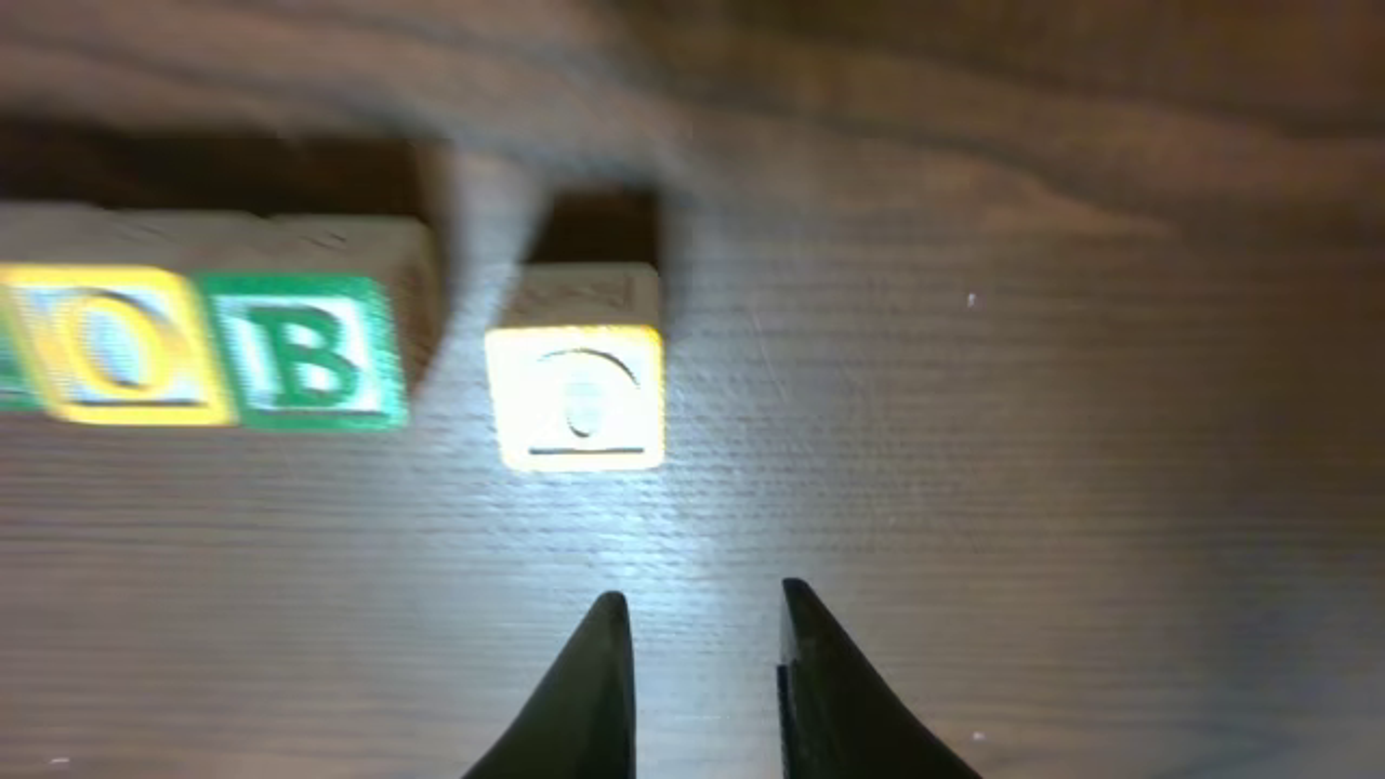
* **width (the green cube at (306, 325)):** 2.9 centimeters
